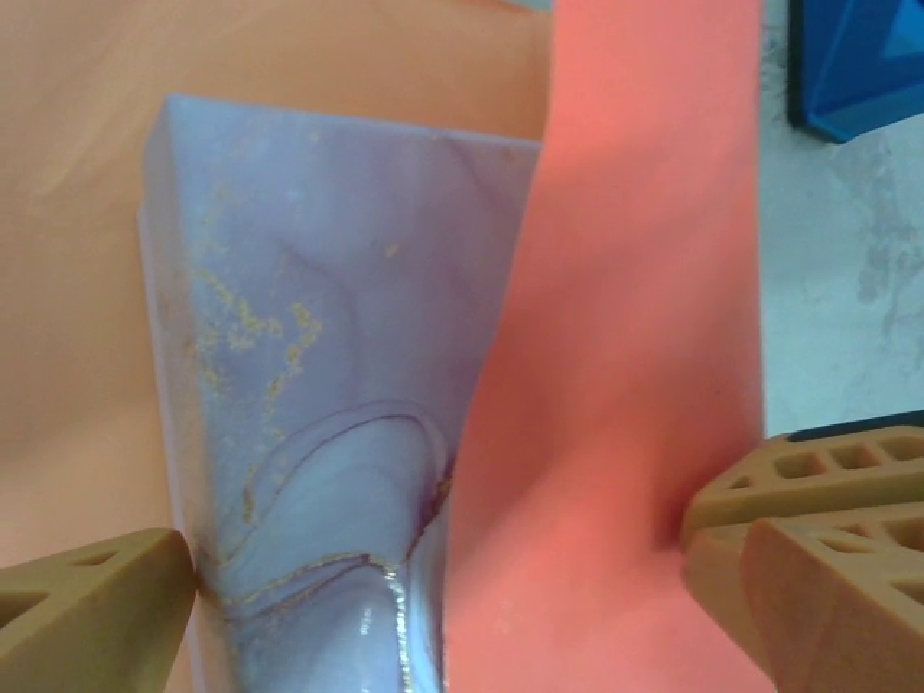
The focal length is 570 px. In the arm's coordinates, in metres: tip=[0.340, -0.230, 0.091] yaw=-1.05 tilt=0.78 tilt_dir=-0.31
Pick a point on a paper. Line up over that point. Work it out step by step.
Paper: pixel (617, 396)
Spot straight below the gripper: (440, 538)
Offset right in the picture ≈ 0.045 m
Offset up in the picture ≈ 0.024 m
Picture right, in the arm's axes = (cos(yaw), sin(yaw)) = (cos(-1.05), sin(-1.05)) = (0.498, -0.867)
Picture up, in the arm's axes = (-sin(yaw), cos(yaw)) = (0.867, 0.498)
Move = offset right × picture right + offset up × picture up = 0.045 × (0.498, -0.867) + 0.024 × (0.867, 0.498) = (0.043, -0.027) m
Goal = tip + move = (0.340, -0.230) + (0.043, -0.027) = (0.383, -0.257) m
Distance to move = √(0.043² + (-0.027)²) = 0.051 m
Already lined up (within 0.02 m)? 0.051 ≥ 0.02, so no
